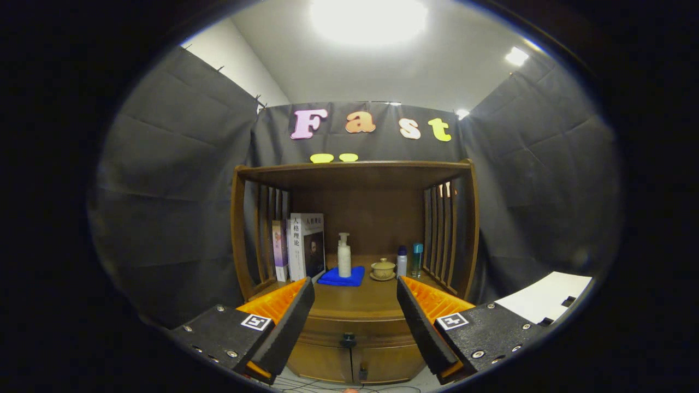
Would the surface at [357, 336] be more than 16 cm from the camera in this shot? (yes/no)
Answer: yes
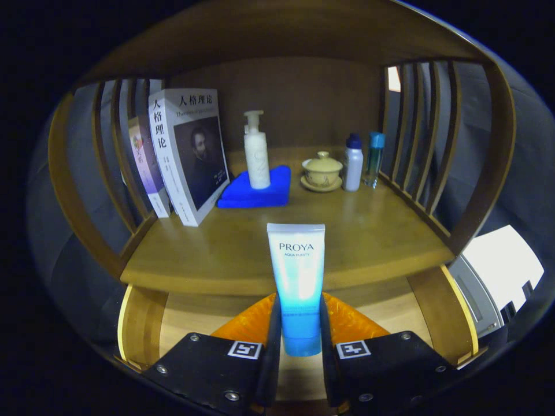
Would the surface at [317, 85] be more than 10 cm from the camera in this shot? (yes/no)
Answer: yes
